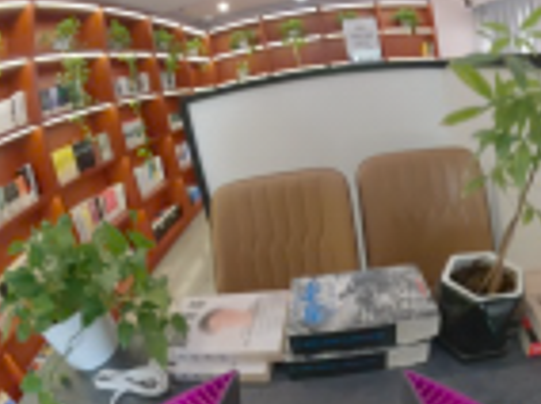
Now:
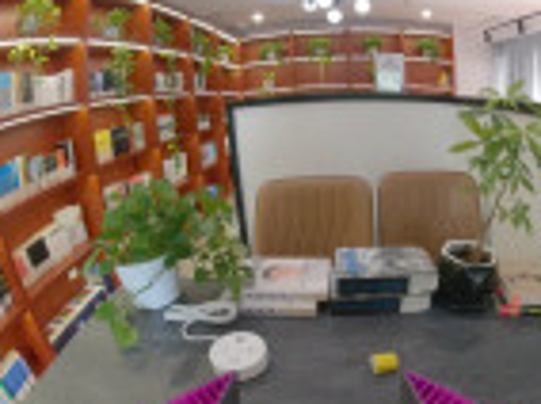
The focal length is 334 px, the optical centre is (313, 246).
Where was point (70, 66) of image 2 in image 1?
[20, 88]
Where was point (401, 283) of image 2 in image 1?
[385, 333]
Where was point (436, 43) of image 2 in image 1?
[414, 13]
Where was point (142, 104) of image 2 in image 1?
[104, 113]
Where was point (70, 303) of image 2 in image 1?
hidden
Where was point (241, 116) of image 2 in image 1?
[198, 110]
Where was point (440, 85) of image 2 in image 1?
[423, 56]
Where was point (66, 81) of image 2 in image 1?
[17, 105]
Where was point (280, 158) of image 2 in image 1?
[245, 153]
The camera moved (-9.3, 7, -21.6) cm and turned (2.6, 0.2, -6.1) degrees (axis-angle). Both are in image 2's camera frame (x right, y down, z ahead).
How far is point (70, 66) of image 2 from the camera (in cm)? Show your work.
In image 1: (20, 88)
Lens distortion: too large to triangulate
Estimated depth ≈ 141.6 cm
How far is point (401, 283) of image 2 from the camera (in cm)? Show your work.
In image 1: (385, 333)
Lens distortion: small
Corrected for the turn = (385, 333) rotated by (-2.6, -0.2, 6.1) degrees = (374, 357)
Parallax in y = 357 - 283 = 74 px
Pixels from centre = 357 - 246 = 111 px
Depth = (focal length · move down - pixels from centre · move ahead) / parallax = (334 · 7 - 111 · (-21.6)) / 74 = (2338 - (-2397.6)) / 74 = 4735.6 / 74 = 64.0 cm
